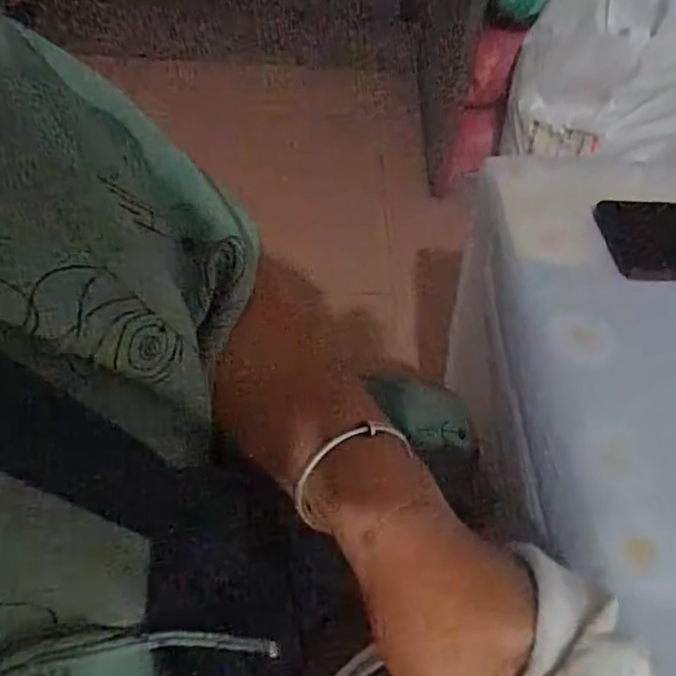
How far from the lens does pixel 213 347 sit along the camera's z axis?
0.916ft

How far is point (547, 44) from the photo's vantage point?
1.090m

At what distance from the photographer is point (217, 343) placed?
279 millimetres

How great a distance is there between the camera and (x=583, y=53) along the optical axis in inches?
39.08

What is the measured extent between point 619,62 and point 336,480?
99.9 centimetres

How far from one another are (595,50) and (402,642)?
1062 mm

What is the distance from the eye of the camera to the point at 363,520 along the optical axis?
0.749 ft

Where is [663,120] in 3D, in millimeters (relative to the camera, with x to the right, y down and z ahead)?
(545, -362, 947)

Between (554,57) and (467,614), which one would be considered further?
(554,57)

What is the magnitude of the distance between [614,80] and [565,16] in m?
0.182

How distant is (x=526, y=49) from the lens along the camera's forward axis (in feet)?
3.637

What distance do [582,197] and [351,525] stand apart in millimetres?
333

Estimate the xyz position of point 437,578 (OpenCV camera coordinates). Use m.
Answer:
(0.036, 0.085, 0.206)

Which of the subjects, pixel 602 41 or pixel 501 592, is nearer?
pixel 501 592

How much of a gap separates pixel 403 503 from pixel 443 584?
35 millimetres

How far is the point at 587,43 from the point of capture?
98.3 cm

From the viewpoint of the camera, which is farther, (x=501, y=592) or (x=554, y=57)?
(x=554, y=57)

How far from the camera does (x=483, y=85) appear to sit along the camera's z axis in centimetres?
123.3

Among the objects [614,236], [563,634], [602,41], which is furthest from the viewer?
[602,41]

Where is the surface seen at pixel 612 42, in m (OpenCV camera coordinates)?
(0.461, -0.492, 0.955)

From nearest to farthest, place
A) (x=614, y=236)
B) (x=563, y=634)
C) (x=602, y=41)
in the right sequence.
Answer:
(x=563, y=634)
(x=614, y=236)
(x=602, y=41)

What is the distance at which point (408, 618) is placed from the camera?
207 mm
